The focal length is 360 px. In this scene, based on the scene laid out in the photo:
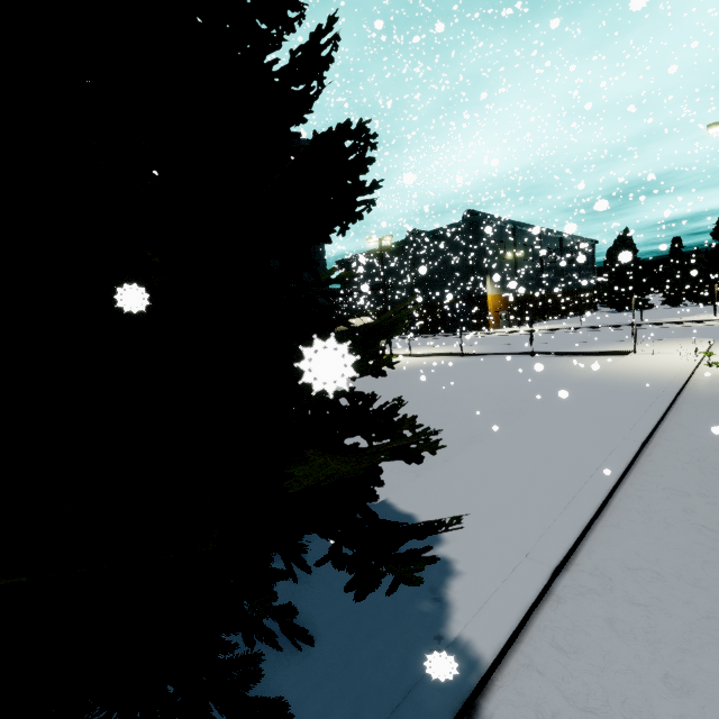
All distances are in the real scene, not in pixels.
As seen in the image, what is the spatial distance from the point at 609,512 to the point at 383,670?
4.31 meters

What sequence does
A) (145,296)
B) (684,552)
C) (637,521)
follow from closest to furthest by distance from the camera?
(145,296), (684,552), (637,521)

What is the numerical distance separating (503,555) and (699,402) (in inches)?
383

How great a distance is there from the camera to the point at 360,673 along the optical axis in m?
3.27

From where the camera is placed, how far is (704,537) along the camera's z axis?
15.6 feet

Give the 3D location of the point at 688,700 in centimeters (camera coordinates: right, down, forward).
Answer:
(265, 275, 289)

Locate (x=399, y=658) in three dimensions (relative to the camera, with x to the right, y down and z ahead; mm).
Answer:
(374, 2809, 3373)

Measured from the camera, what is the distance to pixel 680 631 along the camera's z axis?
348 centimetres

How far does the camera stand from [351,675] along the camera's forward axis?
3264 mm

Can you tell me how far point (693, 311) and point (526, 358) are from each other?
40368 mm

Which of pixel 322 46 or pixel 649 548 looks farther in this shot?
pixel 649 548

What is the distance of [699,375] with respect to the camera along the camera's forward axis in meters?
13.3

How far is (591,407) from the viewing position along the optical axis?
10438 millimetres

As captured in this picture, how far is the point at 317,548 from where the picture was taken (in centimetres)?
518

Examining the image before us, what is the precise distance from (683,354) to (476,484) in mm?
16977

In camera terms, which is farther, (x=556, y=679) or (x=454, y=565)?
(x=454, y=565)

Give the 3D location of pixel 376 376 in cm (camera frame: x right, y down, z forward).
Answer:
(24, 24, 502)

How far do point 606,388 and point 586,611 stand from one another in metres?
10.6

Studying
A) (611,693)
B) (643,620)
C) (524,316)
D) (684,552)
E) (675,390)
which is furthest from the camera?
(524,316)

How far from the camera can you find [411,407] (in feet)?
43.8

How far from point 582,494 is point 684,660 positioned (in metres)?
2.68

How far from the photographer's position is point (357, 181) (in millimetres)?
3398

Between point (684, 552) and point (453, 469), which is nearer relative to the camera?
point (684, 552)
